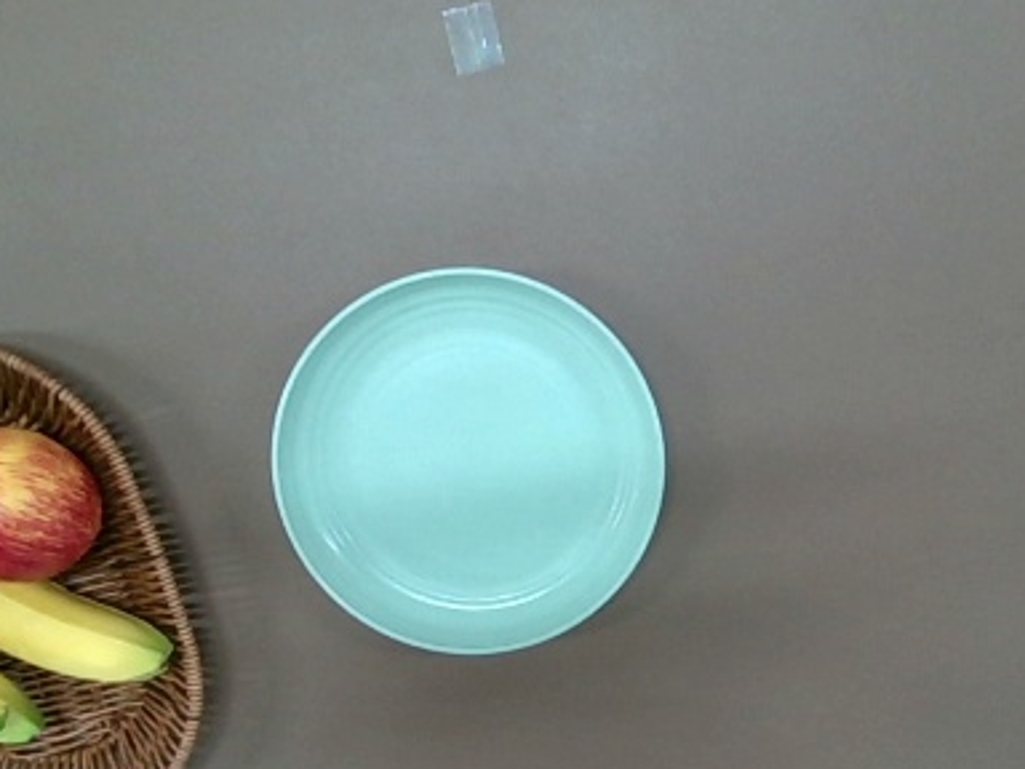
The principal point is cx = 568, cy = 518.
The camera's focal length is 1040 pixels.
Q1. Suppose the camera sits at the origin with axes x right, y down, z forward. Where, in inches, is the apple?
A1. (-10.1, -0.2, 18.7)

